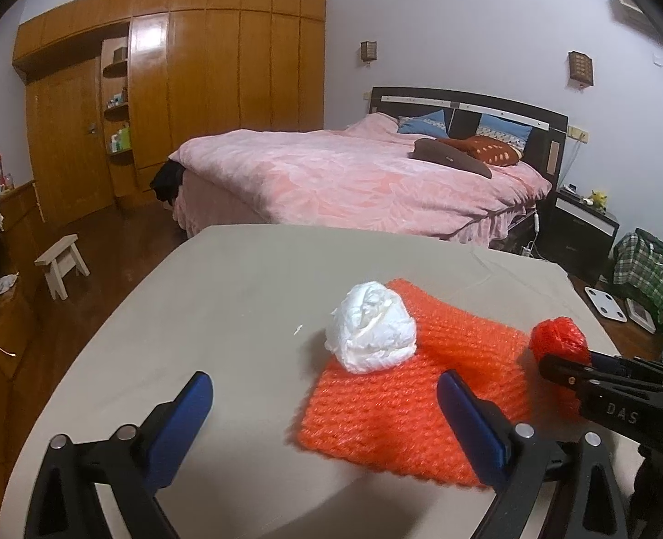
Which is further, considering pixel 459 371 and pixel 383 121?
pixel 383 121

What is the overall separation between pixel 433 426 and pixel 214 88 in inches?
123.20

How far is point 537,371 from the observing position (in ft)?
0.531

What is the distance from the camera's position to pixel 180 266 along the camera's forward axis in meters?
0.306

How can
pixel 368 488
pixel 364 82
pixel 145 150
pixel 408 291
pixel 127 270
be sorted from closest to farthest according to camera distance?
pixel 368 488 → pixel 408 291 → pixel 127 270 → pixel 145 150 → pixel 364 82

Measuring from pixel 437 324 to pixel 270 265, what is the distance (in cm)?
19.2

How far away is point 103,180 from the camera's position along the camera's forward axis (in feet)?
7.175

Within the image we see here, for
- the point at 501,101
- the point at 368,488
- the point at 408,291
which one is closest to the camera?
the point at 368,488

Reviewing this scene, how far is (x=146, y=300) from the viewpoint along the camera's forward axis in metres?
0.247

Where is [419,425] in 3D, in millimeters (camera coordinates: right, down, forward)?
(50, 86, 135)

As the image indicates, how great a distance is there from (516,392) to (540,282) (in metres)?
0.228

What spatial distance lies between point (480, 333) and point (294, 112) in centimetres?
343.9

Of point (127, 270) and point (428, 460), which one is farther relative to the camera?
point (127, 270)

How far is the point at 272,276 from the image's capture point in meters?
0.289

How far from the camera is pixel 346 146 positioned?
3.918 ft

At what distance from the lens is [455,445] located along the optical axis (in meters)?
0.122

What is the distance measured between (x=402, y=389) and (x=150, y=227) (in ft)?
7.135

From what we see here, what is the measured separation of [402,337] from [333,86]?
11.813ft

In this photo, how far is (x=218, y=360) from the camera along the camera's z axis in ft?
0.624

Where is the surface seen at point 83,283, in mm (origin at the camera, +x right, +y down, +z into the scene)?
(-1423, 40, 1143)

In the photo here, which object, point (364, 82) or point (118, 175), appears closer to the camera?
point (118, 175)

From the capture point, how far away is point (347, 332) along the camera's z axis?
15.6 centimetres

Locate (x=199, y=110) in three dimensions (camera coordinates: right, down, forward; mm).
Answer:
(-1292, -1624, 2272)
